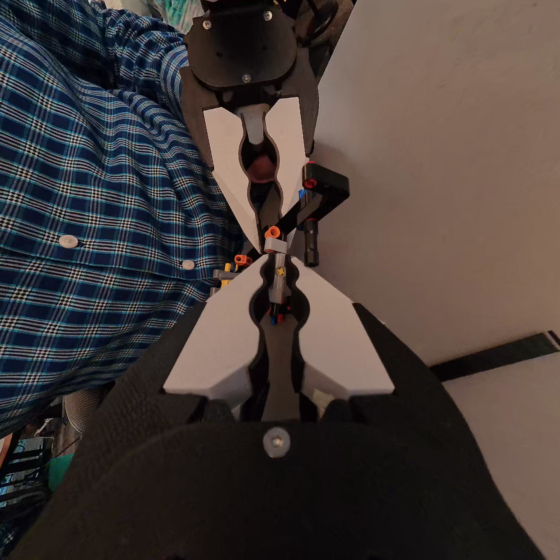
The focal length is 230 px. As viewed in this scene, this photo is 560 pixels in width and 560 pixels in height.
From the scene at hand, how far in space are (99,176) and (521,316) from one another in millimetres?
266

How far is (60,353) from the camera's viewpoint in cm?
16.7

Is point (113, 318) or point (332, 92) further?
point (332, 92)

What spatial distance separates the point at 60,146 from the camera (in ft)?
0.54

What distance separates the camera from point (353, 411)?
0.06m

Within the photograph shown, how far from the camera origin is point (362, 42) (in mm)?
232

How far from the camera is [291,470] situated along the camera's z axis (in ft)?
0.15

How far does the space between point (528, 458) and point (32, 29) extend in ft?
1.50

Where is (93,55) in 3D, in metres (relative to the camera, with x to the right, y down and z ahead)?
(-0.194, -0.233, 0.244)

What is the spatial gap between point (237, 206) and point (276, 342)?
0.11 metres

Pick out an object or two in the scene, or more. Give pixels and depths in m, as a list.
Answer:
- black strip (497, 354): 0.105 m
- orange pin (271, 232): 0.150 m
- grey beam (278, 281): 0.138 m

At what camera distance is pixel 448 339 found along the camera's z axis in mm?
123

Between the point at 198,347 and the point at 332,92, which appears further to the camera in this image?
the point at 332,92

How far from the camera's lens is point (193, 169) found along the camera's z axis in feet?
0.74

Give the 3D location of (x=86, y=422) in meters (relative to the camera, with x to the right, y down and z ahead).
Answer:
(-0.232, 0.171, 0.281)

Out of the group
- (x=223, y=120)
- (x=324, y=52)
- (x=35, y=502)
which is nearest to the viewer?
(x=223, y=120)

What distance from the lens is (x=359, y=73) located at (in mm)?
223

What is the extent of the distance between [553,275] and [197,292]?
0.23m
